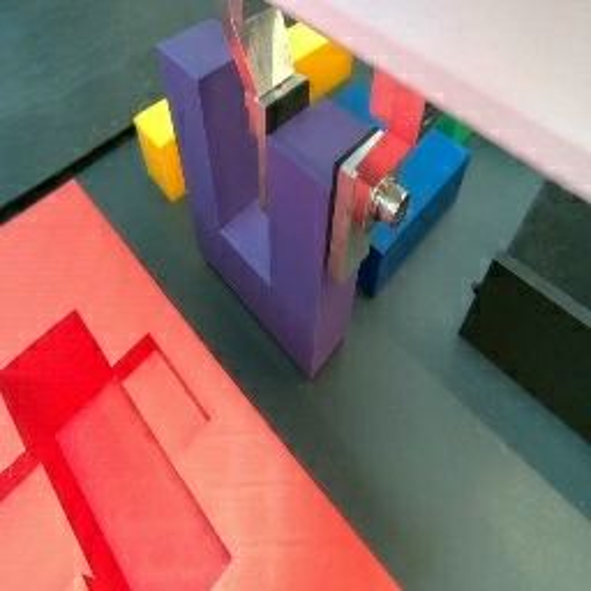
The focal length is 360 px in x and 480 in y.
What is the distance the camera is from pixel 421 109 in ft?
0.324

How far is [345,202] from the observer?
117 millimetres

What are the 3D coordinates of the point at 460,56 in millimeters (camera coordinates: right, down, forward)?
(30, -31, 62)

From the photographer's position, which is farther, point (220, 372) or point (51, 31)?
point (51, 31)

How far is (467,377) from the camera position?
0.196 m

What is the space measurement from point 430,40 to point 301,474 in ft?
0.327

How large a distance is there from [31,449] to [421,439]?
0.556 feet

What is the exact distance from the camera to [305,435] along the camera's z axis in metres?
0.183

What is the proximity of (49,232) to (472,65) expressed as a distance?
18.8 centimetres

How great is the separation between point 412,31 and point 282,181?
7.5 cm

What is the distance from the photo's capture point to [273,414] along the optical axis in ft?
0.618

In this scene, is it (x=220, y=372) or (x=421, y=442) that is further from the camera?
(x=421, y=442)

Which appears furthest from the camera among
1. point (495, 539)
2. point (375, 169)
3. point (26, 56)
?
point (26, 56)

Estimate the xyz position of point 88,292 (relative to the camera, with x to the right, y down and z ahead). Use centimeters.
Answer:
(-8.8, -0.2, 15.8)

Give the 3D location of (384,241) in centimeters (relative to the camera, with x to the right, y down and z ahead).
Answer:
(5.4, -2.4, 20.3)

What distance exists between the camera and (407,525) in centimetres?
16.2

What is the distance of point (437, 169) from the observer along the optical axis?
9.14 inches

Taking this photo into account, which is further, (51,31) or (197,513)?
(51,31)

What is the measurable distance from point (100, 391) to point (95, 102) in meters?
0.191

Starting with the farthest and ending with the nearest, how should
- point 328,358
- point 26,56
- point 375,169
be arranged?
point 26,56 > point 328,358 > point 375,169

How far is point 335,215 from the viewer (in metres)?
0.124

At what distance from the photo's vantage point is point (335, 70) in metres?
0.327

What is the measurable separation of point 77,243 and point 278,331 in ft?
0.344
